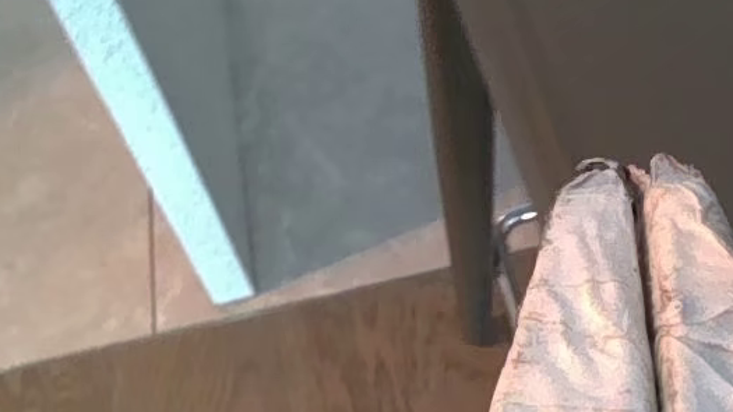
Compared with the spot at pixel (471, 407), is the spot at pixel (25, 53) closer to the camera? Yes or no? no
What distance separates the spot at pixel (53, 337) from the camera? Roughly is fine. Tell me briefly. Somewhere near 93cm.
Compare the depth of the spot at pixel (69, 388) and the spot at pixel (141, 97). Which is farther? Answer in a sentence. It's the spot at pixel (69, 388).
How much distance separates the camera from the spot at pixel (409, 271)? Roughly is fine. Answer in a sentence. I'd estimate 92cm.
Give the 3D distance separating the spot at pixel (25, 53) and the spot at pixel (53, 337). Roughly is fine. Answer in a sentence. The distance is about 43cm.
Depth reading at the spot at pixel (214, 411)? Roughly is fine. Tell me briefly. Roughly 85cm.
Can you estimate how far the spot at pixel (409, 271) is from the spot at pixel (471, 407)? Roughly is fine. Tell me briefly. approx 16cm
